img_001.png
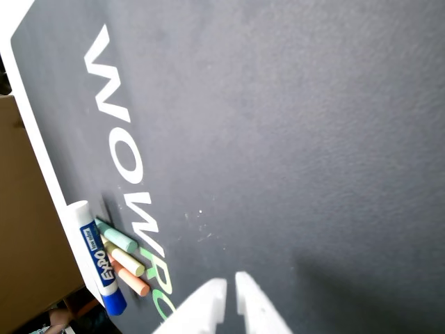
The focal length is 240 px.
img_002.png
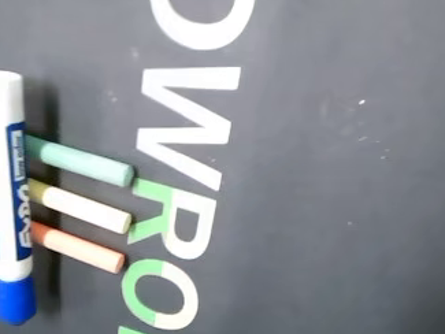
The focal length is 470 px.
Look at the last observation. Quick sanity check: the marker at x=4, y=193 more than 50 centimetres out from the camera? no
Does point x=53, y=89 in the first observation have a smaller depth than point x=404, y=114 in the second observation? no
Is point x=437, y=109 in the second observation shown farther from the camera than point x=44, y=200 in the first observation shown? no
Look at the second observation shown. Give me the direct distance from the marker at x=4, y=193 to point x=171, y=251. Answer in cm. 7.5 centimetres
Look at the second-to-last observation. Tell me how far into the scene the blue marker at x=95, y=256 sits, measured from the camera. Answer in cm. 21.4 centimetres
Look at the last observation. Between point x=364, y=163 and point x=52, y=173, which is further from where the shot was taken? point x=52, y=173
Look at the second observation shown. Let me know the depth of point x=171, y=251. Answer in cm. 21.6 centimetres
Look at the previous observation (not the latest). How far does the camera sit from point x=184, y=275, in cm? 16.1 centimetres
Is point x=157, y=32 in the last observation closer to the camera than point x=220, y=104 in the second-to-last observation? no
